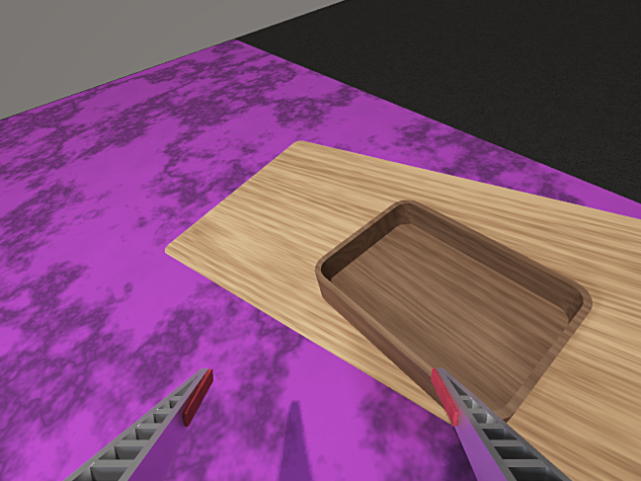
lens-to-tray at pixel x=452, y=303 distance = 241 mm
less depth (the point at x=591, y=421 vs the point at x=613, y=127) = the point at x=591, y=421
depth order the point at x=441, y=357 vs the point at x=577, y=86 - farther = the point at x=577, y=86
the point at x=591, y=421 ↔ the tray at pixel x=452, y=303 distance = 98 mm
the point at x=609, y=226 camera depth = 268 mm
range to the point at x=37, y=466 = 216 mm
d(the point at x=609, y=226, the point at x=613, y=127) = 1961 mm
